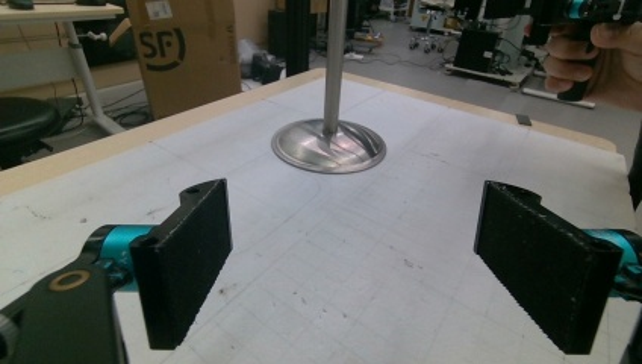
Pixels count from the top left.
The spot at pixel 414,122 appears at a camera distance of 51.2 centimeters.
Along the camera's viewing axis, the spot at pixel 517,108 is 255.3 centimeters out.
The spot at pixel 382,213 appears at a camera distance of 32.0 centimeters.
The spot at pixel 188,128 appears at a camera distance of 45.3 centimeters.
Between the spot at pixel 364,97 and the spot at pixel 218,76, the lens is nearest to the spot at pixel 364,97.
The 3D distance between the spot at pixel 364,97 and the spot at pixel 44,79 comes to 175.9 centimeters.
